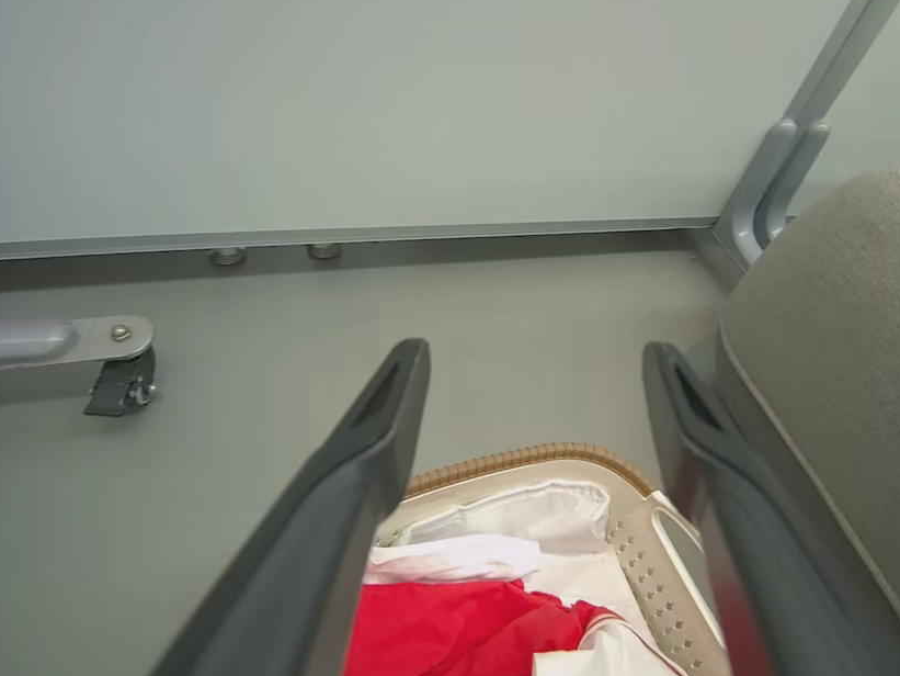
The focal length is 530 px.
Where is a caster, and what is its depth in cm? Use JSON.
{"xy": [122, 393], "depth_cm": 43.6}
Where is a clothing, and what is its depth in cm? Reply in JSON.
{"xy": [448, 640], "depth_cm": 34.3}
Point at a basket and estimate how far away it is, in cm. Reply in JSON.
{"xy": [682, 623], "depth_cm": 36.3}
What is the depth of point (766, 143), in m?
0.693
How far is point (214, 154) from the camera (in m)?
0.473
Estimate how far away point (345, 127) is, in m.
0.497
